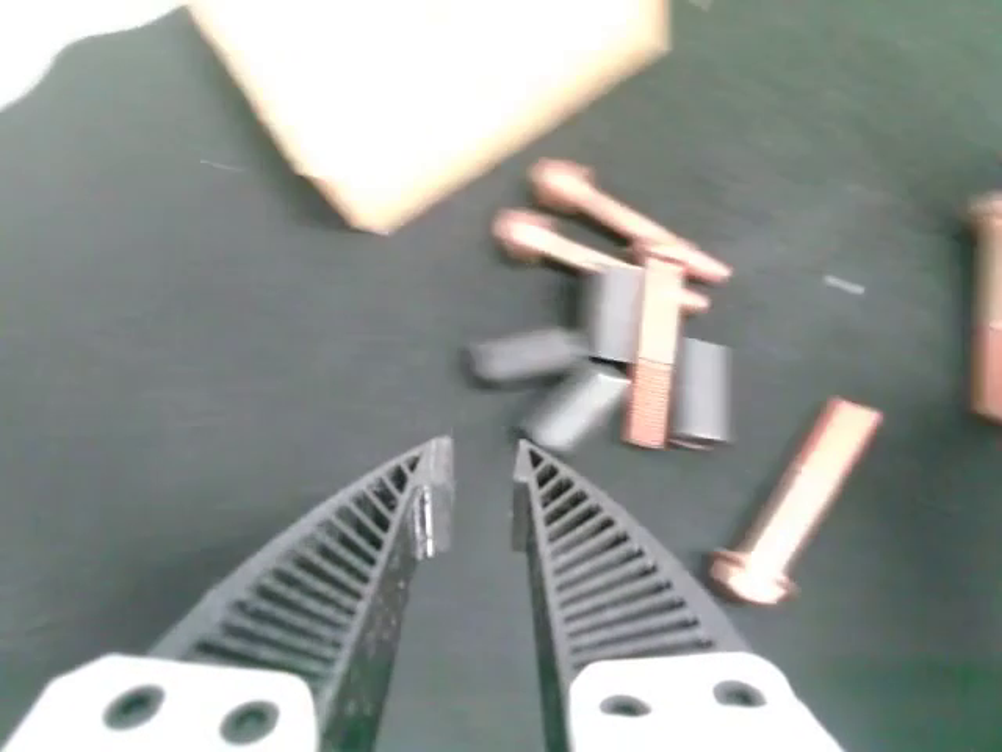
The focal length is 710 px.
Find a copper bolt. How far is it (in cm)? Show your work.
Pixel: (753, 571)
Edge pixels: (735, 596), (874, 411)
Span in pixels = sqrt((874 - 735)^2 + (596 - 411)^2) = 231 px
Real span ≈ 7.5 cm
Depth = focal length * real span / span in pixels = 710 * 7.5 / 231 = 23.1 cm
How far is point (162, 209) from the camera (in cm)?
34.4
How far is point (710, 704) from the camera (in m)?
0.073
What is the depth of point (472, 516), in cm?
25.3
